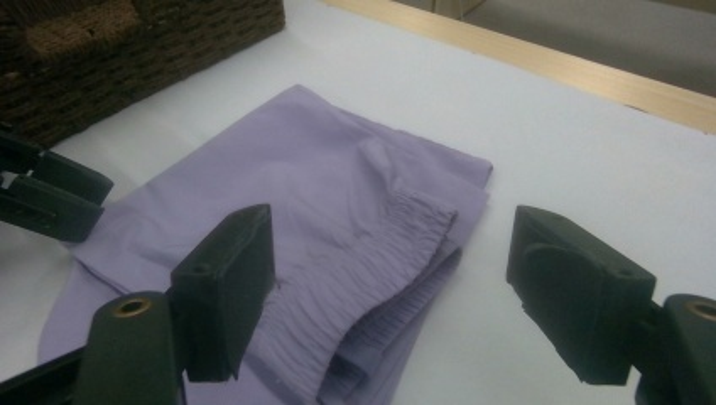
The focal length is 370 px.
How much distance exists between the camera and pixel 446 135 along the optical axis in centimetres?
29.0

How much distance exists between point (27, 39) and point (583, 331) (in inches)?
14.03

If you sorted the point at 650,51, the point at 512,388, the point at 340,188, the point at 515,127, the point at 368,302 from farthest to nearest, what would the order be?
the point at 650,51 > the point at 515,127 > the point at 340,188 > the point at 512,388 > the point at 368,302

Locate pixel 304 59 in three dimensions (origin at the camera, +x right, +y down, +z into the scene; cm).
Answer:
(-5.2, -14.6, 37.0)

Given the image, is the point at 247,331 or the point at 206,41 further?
the point at 206,41

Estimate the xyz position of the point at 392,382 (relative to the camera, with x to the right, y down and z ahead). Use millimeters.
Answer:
(17, 85, 175)

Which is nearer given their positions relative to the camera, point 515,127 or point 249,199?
point 249,199

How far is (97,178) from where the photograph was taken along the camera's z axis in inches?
9.27

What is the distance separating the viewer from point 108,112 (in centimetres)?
31.8

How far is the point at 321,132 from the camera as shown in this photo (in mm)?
270

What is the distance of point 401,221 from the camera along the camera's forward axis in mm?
203

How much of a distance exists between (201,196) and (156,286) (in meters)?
0.072

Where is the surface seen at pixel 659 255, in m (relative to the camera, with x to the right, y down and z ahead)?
(0.180, 0.031, 0.216)

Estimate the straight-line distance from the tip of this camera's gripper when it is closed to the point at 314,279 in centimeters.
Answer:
6.0

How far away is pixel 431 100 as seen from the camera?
0.321 meters

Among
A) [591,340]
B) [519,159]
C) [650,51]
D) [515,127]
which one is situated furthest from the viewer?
[650,51]

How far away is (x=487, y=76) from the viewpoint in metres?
0.342

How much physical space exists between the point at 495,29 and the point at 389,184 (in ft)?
6.243

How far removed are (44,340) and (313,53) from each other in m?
0.319

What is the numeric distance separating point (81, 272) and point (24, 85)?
6.55 inches

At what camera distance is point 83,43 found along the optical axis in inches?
11.00

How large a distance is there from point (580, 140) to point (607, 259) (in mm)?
253

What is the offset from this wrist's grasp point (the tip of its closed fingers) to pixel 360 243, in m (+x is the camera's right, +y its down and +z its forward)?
(-0.007, 0.013, 0.081)

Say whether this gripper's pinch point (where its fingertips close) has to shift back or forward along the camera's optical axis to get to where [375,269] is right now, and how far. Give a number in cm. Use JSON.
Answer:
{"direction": "forward", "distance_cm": 6.3}

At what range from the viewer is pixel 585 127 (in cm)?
29.2

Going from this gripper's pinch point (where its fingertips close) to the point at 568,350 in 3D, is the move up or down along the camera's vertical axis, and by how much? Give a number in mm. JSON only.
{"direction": "down", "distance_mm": 22}

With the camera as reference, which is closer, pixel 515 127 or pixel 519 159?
pixel 519 159
